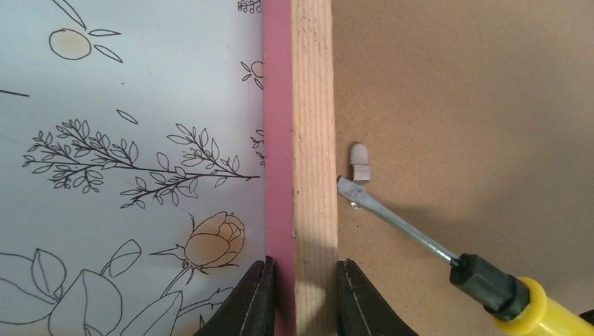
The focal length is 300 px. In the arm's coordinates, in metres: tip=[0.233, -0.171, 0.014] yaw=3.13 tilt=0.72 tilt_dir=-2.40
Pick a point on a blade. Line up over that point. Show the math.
Blade: at (392, 220)
Where the gripper would land: (304, 276)
Offset right in the image ≈ 0.040 m
Offset up in the image ≈ 0.013 m
Image right, in the arm's axes = (cos(yaw), sin(yaw)) = (cos(3.13), sin(3.13)) = (-1.000, 0.012)
Image up, in the arm's axes = (-sin(yaw), cos(yaw)) = (-0.012, -1.000)
Move = offset right * image right + offset up * image up = 0.040 * (-1.000, 0.012) + 0.013 * (-0.012, -1.000) = (-0.040, -0.013) m
New position = tip + move = (0.233, -0.171) + (-0.040, -0.013) = (0.193, -0.184) m
Length of the move = sqrt((-0.040)^2 + (-0.013)^2) = 0.042 m
Already lined up (within 0.02 m)? 0.042 >= 0.02, so no
